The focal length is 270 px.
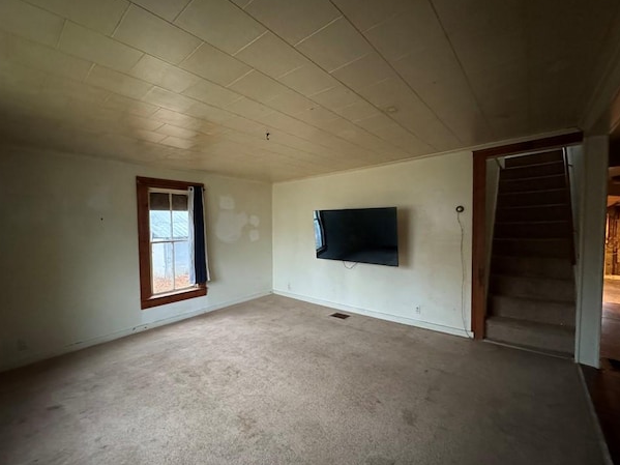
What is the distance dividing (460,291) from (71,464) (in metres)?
3.91

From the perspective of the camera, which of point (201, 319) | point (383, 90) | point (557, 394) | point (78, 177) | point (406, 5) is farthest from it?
point (201, 319)

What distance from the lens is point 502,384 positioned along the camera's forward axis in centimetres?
241

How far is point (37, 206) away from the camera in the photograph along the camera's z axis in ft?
10.1

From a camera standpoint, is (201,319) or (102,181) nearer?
(102,181)

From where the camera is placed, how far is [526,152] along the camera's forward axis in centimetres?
310

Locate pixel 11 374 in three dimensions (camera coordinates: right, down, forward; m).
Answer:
(-3.04, 1.45, 2.78)

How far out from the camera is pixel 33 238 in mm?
3057

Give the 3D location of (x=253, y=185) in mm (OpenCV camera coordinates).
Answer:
(-1130, -921, 5431)

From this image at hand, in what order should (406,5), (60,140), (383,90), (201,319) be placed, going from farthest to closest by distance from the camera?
(201,319) → (60,140) → (383,90) → (406,5)

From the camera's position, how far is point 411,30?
133 cm

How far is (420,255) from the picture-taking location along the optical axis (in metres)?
3.81

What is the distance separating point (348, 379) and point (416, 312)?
5.76ft

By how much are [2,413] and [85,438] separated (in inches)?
35.8

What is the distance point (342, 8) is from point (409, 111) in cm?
128

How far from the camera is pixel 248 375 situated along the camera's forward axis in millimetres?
2671

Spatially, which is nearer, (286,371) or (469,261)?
(286,371)

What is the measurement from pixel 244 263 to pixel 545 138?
4762mm

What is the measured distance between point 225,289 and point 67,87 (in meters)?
3.73

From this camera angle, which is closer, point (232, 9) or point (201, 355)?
point (232, 9)

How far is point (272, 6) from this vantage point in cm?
118

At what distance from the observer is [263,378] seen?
2.61 meters

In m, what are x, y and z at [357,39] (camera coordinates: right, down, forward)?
(0.24, -0.98, 1.40)
